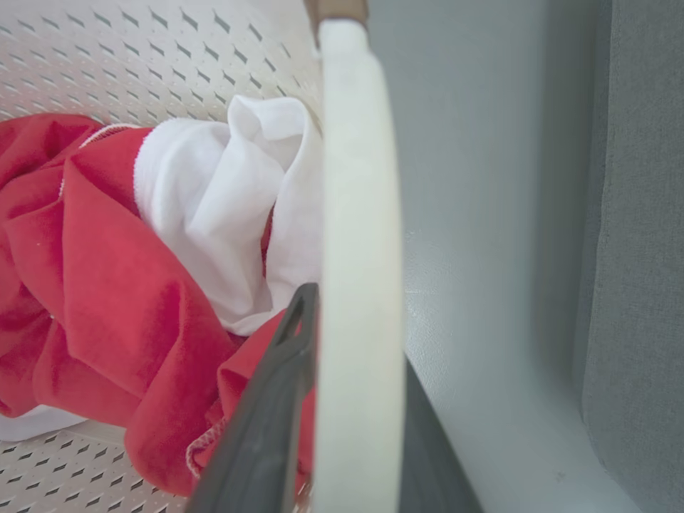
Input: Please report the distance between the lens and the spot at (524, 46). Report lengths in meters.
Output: 0.238
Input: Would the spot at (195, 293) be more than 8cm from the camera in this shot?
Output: Yes.
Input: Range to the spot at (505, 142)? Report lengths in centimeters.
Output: 23.8
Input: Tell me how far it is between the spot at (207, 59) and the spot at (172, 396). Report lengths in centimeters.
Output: 12.3
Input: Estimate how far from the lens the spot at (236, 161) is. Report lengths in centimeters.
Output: 13.0
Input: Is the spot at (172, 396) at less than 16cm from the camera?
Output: Yes.
